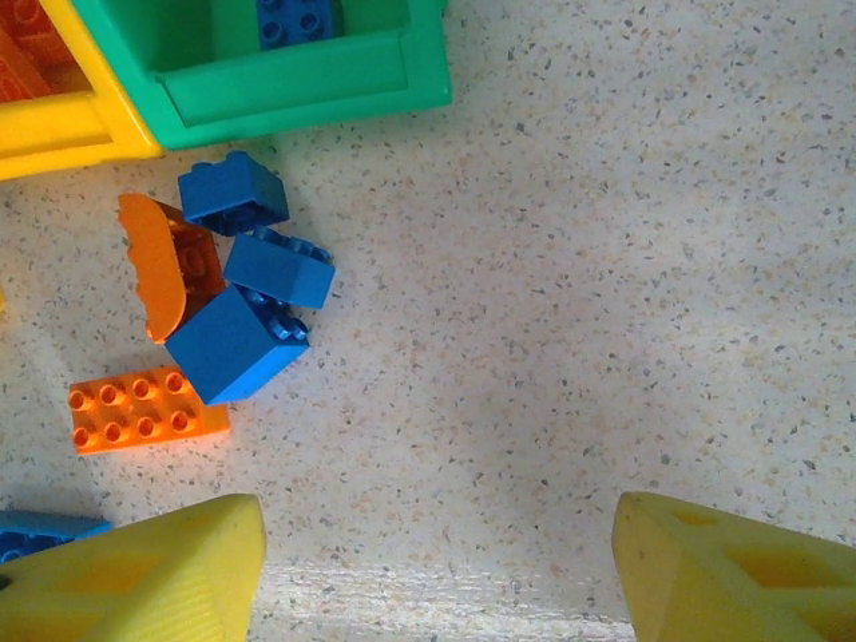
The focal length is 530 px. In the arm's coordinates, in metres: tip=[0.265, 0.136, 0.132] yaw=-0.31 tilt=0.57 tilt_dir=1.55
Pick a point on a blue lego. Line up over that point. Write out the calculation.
Blue lego: at (230, 197)
Going straight down, the gripper lands at: (490, 436)
Offset right in the image ≈ -0.097 m
Offset up in the image ≈ 0.095 m
Image right, in the arm's axes = (cos(yaw), sin(yaw)) = (cos(-0.31), sin(-0.31)) = (0.952, -0.305)
Image up, in the arm's axes = (-sin(yaw), cos(yaw)) = (0.305, 0.952)
Move = offset right · image right + offset up · image up = -0.097 · (0.952, -0.305) + 0.095 · (0.305, 0.952) = (-0.063, 0.120) m
Goal = tip + move = (0.265, 0.136) + (-0.063, 0.120) = (0.202, 0.256) m
Length of the move = √((-0.063)² + 0.120²) = 0.136 m
Lined up already (within 0.02 m)? 0.136 ≥ 0.02, so no
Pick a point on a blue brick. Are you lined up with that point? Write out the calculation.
Blue brick: at (289, 26)
Going straight down, the gripper lands at: (490, 436)
Offset right in the image ≈ -0.076 m
Offset up in the image ≈ 0.169 m
Image right, in the arm's axes = (cos(yaw), sin(yaw)) = (cos(-0.31), sin(-0.31)) = (0.952, -0.305)
Image up, in the arm's axes = (-sin(yaw), cos(yaw)) = (0.305, 0.952)
Move = offset right · image right + offset up · image up = -0.076 · (0.952, -0.305) + 0.169 · (0.305, 0.952) = (-0.021, 0.184) m
Goal = tip + move = (0.265, 0.136) + (-0.021, 0.184) = (0.244, 0.320) m
Length of the move = √((-0.021)² + 0.184²) = 0.185 m
Lined up (within 0.02 m)? 0.185 ≥ 0.02, so no
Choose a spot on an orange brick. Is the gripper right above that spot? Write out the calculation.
Orange brick: at (150, 407)
Going straight down, the gripper lands at: (490, 436)
Offset right in the image ≈ -0.142 m
Offset up in the image ≈ 0.012 m
Image right, in the arm's axes = (cos(yaw), sin(yaw)) = (cos(-0.31), sin(-0.31)) = (0.952, -0.305)
Image up, in the arm's axes = (-sin(yaw), cos(yaw)) = (0.305, 0.952)
Move = offset right · image right + offset up · image up = -0.142 · (0.952, -0.305) + 0.012 · (0.305, 0.952) = (-0.132, 0.055) m
Goal = tip + move = (0.265, 0.136) + (-0.132, 0.055) = (0.133, 0.191) m
Length of the move = √((-0.132)² + 0.055²) = 0.143 m
Lined up (within 0.02 m)? 0.143 ≥ 0.02, so no
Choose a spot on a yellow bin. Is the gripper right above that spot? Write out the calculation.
Yellow bin: at (90, 123)
Going straight down, the gripper lands at: (490, 436)
Offset right in the image ≈ -0.152 m
Offset up in the image ≈ 0.126 m
Image right, in the arm's axes = (cos(yaw), sin(yaw)) = (cos(-0.31), sin(-0.31)) = (0.952, -0.305)
Image up, in the arm's axes = (-sin(yaw), cos(yaw)) = (0.305, 0.952)
Move = offset right · image right + offset up · image up = -0.152 · (0.952, -0.305) + 0.126 · (0.305, 0.952) = (-0.106, 0.166) m
Goal = tip + move = (0.265, 0.136) + (-0.106, 0.166) = (0.159, 0.302) m
Length of the move = √((-0.106)² + 0.166²) = 0.197 m
Lined up (within 0.02 m)? 0.197 ≥ 0.02, so no
